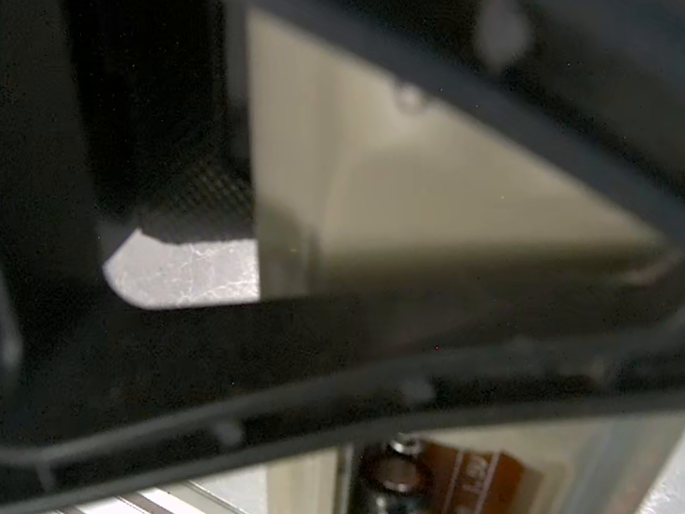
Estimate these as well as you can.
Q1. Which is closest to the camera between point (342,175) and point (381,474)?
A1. point (342,175)

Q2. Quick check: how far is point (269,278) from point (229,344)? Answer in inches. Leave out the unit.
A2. 0.5

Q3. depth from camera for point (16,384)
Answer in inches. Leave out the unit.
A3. 1.9

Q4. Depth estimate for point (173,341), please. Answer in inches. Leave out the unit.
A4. 2.1

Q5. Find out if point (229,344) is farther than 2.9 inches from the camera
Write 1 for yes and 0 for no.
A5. 0

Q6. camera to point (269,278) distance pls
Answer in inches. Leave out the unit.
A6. 2.5

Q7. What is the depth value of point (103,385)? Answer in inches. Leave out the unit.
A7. 2.0

